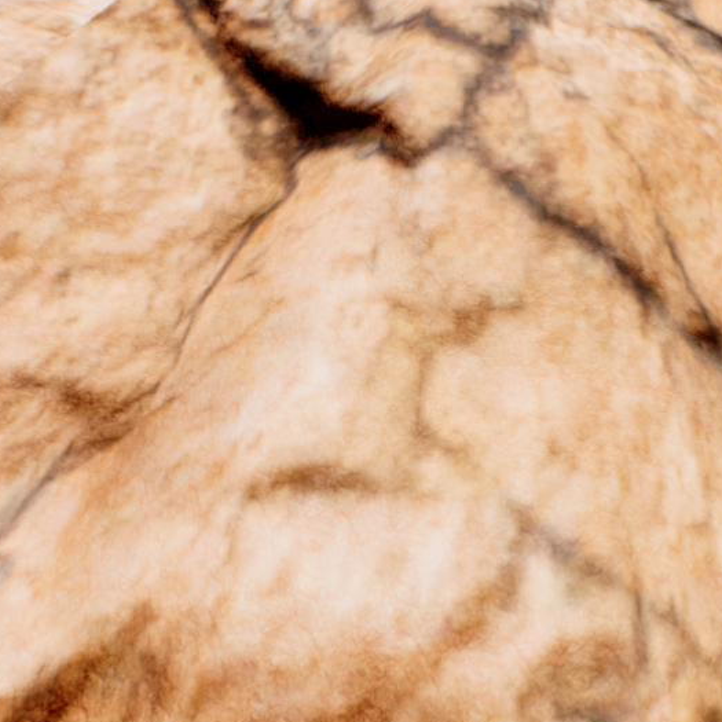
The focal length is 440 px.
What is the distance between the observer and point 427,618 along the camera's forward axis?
1697 mm

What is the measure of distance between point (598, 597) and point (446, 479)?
0.79 m

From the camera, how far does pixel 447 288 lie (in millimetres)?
2366

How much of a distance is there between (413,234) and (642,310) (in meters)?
1.41

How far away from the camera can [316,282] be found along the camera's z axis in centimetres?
241

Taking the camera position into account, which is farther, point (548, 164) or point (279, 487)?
point (548, 164)

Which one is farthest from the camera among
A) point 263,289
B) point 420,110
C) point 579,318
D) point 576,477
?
point 420,110

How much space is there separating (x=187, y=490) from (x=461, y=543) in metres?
1.29

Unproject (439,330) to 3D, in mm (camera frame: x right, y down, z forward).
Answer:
(409, -152, 2252)

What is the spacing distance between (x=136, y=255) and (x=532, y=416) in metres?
2.79

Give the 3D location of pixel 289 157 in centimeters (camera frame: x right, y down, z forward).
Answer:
(-52, -150, 337)

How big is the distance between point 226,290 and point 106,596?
5.76ft

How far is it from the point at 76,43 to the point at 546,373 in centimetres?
429

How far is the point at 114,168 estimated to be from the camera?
336 centimetres

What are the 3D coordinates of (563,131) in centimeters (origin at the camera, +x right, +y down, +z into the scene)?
(137, -154, 295)

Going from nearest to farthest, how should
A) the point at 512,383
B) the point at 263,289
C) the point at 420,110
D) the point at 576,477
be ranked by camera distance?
1. the point at 576,477
2. the point at 512,383
3. the point at 263,289
4. the point at 420,110

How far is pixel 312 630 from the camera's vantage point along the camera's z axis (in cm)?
167

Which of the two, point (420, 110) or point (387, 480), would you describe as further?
point (420, 110)

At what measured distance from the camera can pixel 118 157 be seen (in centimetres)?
339

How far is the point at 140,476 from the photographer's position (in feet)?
7.69

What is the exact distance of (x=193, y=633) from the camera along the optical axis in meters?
1.68

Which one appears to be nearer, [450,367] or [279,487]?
[279,487]

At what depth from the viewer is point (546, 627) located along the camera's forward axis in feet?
5.56
